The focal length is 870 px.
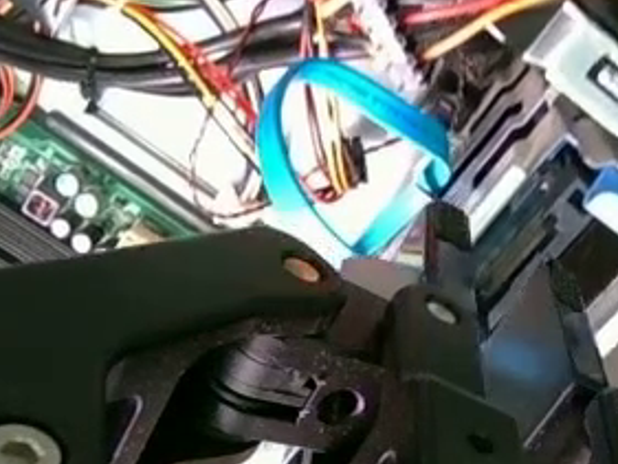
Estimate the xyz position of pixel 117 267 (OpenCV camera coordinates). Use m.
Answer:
(-0.020, 0.004, 0.099)

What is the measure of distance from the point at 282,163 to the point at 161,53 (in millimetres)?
125

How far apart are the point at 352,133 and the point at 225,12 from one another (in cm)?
6.2

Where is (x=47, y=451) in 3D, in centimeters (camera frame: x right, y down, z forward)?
(-2.1, 1.8, 7.2)

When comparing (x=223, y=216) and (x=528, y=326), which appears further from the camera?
(x=223, y=216)

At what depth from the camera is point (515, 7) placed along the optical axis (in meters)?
0.147

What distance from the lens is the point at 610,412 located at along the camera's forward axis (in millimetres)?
115

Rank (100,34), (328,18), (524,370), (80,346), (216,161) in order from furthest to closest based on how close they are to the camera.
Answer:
(216,161) > (100,34) > (328,18) > (524,370) > (80,346)

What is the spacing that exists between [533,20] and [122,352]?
10.2cm

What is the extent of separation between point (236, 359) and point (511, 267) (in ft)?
0.320

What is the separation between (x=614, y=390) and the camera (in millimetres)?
120

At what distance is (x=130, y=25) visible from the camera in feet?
1.005

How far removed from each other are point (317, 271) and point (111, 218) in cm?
24.2

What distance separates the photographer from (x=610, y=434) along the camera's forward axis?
11.1 centimetres

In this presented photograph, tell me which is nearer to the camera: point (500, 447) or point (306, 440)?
point (500, 447)

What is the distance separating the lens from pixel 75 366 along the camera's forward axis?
0.268 ft

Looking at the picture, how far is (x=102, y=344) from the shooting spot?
86 mm

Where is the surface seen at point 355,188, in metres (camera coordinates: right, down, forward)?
(0.017, -0.015, 0.312)

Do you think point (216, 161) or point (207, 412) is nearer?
point (207, 412)

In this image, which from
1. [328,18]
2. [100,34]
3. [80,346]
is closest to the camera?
[80,346]

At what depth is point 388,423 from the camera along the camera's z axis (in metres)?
0.098

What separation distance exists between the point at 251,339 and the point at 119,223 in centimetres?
25.2

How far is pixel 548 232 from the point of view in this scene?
7.18 inches
